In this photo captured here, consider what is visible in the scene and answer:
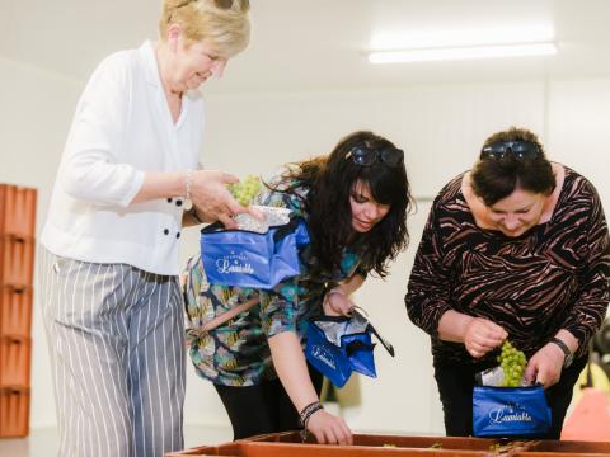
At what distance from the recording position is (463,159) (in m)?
9.09

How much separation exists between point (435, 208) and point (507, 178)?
13.0 inches

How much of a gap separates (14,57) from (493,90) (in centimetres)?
375

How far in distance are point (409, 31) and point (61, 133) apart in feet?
11.2

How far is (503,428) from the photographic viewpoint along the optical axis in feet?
8.40

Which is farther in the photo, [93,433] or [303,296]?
[303,296]

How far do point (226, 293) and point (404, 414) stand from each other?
267 inches

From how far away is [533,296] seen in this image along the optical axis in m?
2.92

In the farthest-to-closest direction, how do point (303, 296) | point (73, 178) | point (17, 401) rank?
1. point (17, 401)
2. point (303, 296)
3. point (73, 178)

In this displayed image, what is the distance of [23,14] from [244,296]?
5.14 meters

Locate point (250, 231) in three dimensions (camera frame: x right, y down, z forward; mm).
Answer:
(-118, 7, 2472)

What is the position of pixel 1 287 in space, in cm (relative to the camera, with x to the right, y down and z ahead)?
(-210, 41, 787)

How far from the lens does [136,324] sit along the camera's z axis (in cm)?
248

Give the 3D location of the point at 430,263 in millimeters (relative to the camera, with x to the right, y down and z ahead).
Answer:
(334, 93, 2997)

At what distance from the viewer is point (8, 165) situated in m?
8.75

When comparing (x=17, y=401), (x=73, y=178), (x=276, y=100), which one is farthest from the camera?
(x=276, y=100)

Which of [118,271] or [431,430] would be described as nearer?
[118,271]

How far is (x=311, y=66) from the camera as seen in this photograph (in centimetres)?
864

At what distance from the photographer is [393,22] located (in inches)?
282

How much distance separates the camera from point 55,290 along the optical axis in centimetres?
238

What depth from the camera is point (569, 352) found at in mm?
2812

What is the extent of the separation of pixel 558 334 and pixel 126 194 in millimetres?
1195

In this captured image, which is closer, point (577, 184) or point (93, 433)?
point (93, 433)
